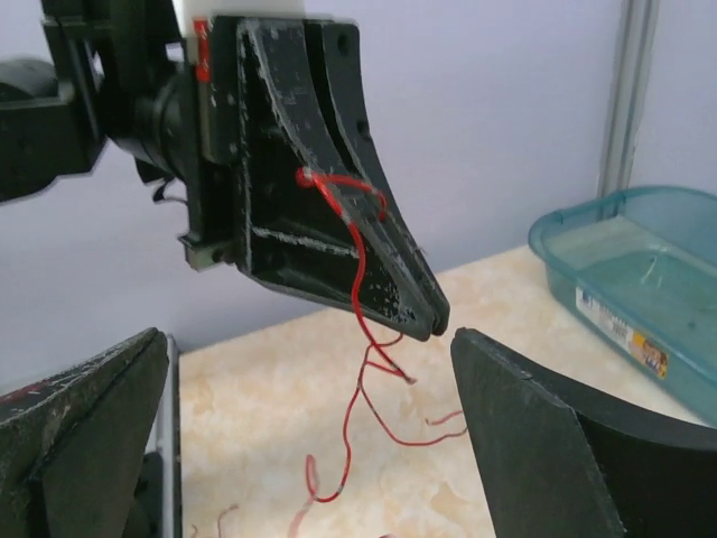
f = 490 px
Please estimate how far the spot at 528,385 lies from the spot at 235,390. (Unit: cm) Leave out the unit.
53.8

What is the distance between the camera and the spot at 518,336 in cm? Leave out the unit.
59.9

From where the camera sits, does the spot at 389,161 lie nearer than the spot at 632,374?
no

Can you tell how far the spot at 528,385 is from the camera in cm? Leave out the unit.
10.1

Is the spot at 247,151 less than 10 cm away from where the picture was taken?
no

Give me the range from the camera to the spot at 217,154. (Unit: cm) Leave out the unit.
17.6

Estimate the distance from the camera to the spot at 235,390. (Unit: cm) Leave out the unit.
58.9

